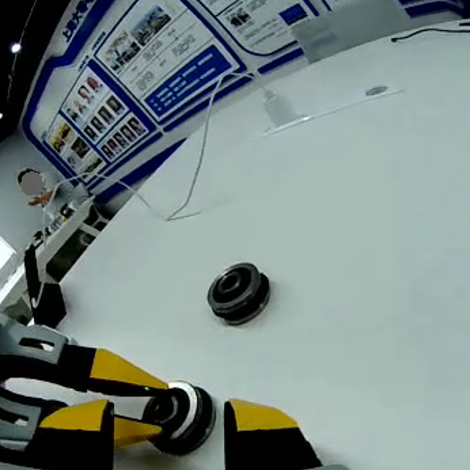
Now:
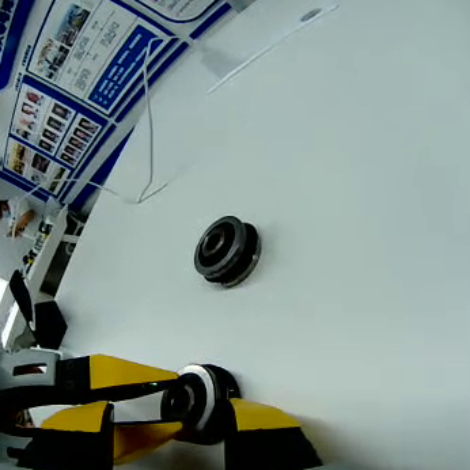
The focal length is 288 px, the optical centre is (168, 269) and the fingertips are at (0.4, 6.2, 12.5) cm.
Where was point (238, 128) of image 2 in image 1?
[279, 182]
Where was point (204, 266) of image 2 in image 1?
[216, 301]
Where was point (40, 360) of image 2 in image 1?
[48, 339]
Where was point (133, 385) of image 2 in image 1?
[128, 384]
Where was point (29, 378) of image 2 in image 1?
[33, 351]
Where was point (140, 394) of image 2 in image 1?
[131, 394]
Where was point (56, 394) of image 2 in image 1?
[55, 372]
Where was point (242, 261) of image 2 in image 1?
[250, 306]
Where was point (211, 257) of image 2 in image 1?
[224, 295]
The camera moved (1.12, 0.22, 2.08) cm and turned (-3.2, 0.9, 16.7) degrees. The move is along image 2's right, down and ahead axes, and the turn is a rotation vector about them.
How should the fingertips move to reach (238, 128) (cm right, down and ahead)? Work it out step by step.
Match in image 1: (279, 182)
Lens distortion: too large to triangulate
Depth ≈ 26.5 cm
Right of the camera ≈ 7.2 cm
Down from the camera ≈ -14.5 cm
Offset = (right, down, depth) − fingertips = (7.2, -14.5, 26.5) − (0.4, 6.2, 12.5) = (6.8, -20.7, 14.0) cm
Between the fingers? no
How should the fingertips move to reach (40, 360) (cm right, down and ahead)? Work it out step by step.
Match in image 1: (48, 339)
Lens distortion: too large to triangulate
Depth ≈ 15.2 cm
Right of the camera ≈ -7.6 cm
Down from the camera ≈ 5.4 cm
Offset = (right, down, depth) − fingertips = (-7.6, 5.4, 15.2) − (0.4, 6.2, 12.5) = (-8.0, -0.8, 2.7) cm
Between the fingers? no
